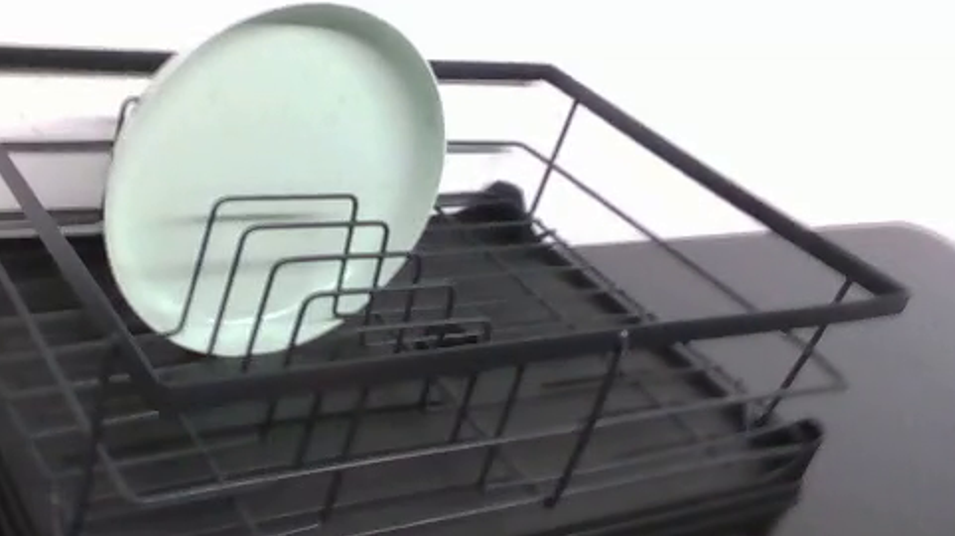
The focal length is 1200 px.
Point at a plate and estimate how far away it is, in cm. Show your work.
Pixel: (276, 173)
Edges: (273, 10), (273, 350)
Size in the image = 350 − 10 = 340 px
Physical size ≈ 18.4 cm
Depth = focal length × physical size / size in the image = 1200 × 18.4 / 340 = 64.9 cm
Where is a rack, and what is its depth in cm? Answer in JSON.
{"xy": [417, 423], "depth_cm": 66.1}
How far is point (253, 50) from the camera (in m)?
0.592
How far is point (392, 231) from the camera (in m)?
0.682
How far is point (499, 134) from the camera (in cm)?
84.1
